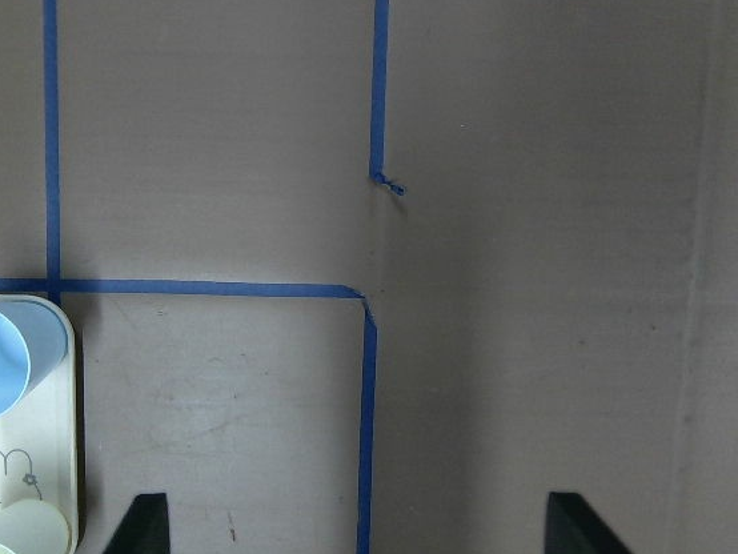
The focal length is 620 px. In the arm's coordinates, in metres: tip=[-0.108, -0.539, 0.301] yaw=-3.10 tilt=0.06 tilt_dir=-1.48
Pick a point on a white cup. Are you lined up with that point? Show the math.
White cup: at (16, 548)
Spot straight below the gripper: (336, 339)
Offset right in the picture ≈ -0.215 m
Offset up in the picture ≈ -0.127 m
Picture right, in the arm's axes = (cos(yaw), sin(yaw)) = (cos(-3.10), sin(-3.10)) = (-0.999, -0.042)
Picture up, in the arm's axes = (-sin(yaw), cos(yaw)) = (0.042, -0.999)
Move = offset right × picture right + offset up × picture up = -0.215 × (-0.999, -0.042) + (-0.127) × (0.042, -0.999) = (0.209, 0.136) m
Goal = tip + move = (-0.108, -0.539) + (0.209, 0.136) = (0.101, -0.403) m
Distance to move = √(0.209² + 0.136²) = 0.249 m
Lined up (within 0.02 m)? 0.249 ≥ 0.02, so no
